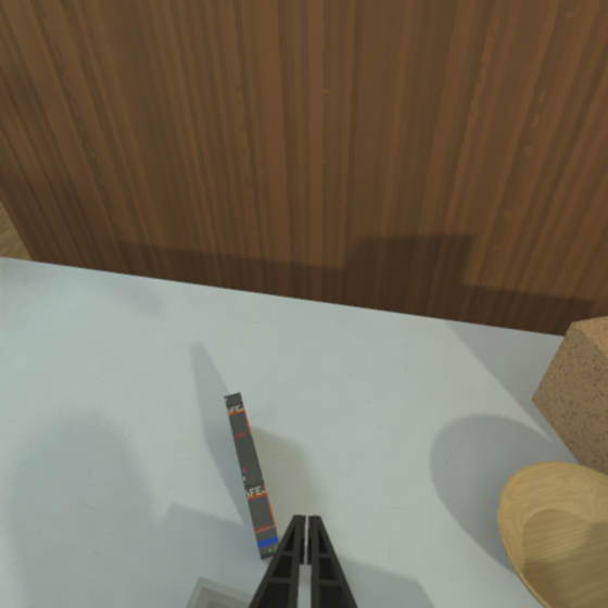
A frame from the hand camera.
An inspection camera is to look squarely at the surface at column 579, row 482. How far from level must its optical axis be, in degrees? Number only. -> 35
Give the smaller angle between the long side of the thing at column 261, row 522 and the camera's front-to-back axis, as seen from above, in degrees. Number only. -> 17
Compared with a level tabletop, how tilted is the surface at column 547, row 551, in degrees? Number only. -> 0
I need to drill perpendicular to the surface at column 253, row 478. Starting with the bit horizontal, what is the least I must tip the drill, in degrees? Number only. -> 90
